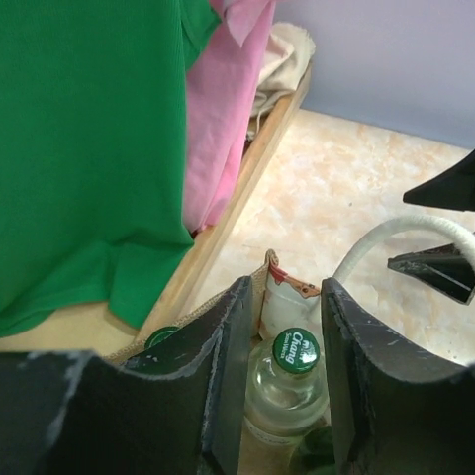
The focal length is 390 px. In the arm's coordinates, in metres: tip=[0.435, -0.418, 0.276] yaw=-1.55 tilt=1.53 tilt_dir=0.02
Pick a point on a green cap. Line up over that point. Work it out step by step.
Green cap: pixel (296, 348)
Spot straight below the gripper: (286, 361)
Error right in the image ≈ 0.005 m
Error up in the image ≈ 0.007 m
Image right, in the arm's axes = (cos(yaw), sin(yaw)) = (cos(-1.55), sin(-1.55)) = (0.021, -1.000)
Image up, in the arm's axes = (-sin(yaw), cos(yaw)) = (1.000, 0.021)
Move = error right · image right + error up · image up = 0.005 · (0.021, -1.000) + 0.007 · (1.000, 0.021) = (0.007, -0.005) m
New position = tip + move = (0.435, -0.418) + (0.007, -0.005) = (0.442, -0.423) m
Length of the move = √(0.007² + (-0.005)²) = 0.009 m
Lined up before the move (within 0.02 m)? 0.009 < 0.02, so yes
